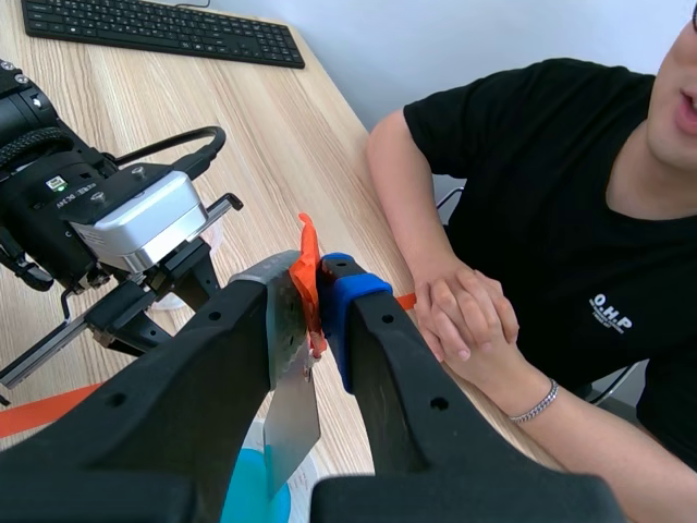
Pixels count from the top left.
Depth of the point at (668, 465) from the viewer?
A: 8.5 inches
B: 37.1 inches
C: 17.8 inches
D: 77.4 inches
Answer: C
What's the range from the camera to the point at (98, 333)?
A: 4.0 inches
B: 6.0 inches
C: 8.9 inches
Answer: C
What's the depth of the point at (405, 337) in this frame?
A: 1.7 inches
B: 2.3 inches
C: 3.3 inches
Answer: C
Distance from camera to the point at (33, 23) minus distance to the point at (142, 196): what is it?
A: 26.2 inches
B: 15.4 inches
C: 44.6 inches
Answer: B
Checking: how far is the point at (211, 417) from the point at (142, 196)?
A: 10.2 inches
B: 4.7 inches
C: 3.2 inches
D: 6.9 inches
Answer: B
What's the camera's distance to the point at (627, 90)?
A: 19.2 inches
B: 39.4 inches
Answer: A
